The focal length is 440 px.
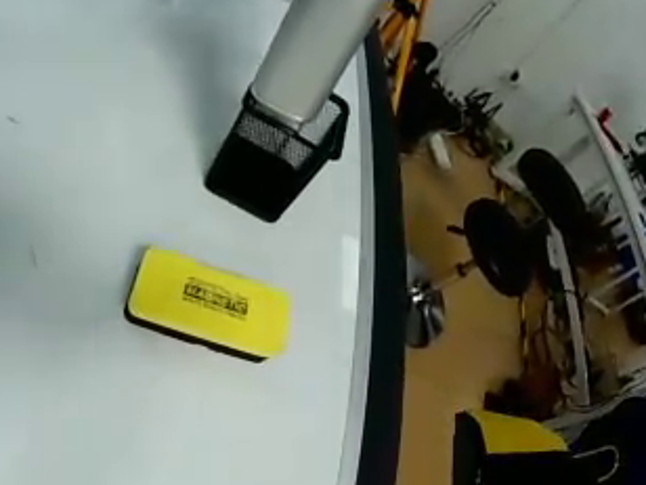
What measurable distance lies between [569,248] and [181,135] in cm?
253.8

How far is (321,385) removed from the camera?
1.090 feet

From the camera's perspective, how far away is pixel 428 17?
7.717ft

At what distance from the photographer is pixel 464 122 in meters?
2.742

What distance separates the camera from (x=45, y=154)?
0.286 metres

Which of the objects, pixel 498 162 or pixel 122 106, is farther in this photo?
pixel 498 162

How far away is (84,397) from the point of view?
0.757 feet

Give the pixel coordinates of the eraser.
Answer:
(208, 303)

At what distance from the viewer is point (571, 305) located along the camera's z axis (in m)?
2.055

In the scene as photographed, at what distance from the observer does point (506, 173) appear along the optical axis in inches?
102.37

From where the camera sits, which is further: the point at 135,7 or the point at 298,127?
the point at 135,7

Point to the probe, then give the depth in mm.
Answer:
[332, 7], 227 mm

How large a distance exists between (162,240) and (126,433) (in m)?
0.144

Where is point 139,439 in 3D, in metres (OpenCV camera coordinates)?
(-0.107, 0.125, 0.239)

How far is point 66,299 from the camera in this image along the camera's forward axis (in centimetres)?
25.1

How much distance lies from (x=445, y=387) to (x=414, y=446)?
0.282m

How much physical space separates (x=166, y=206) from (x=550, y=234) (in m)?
2.508

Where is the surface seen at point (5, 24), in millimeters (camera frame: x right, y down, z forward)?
(-302, -223, 315)

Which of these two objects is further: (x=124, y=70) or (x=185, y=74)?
(x=185, y=74)
